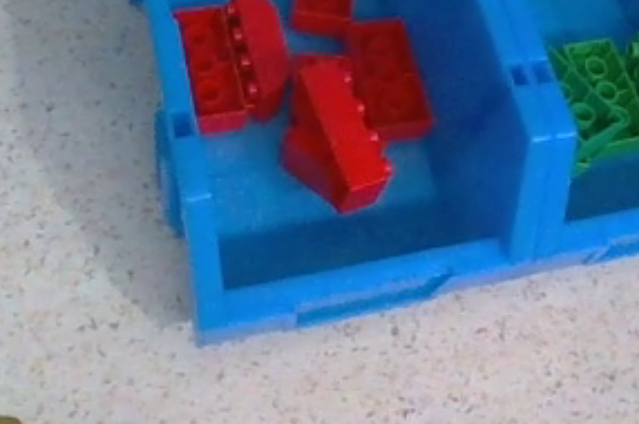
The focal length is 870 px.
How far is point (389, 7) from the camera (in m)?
0.486
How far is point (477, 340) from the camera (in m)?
0.432
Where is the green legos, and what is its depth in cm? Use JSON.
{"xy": [617, 85], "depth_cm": 49.3}
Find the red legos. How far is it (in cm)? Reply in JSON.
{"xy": [336, 132], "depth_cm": 39.3}
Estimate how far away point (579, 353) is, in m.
0.440
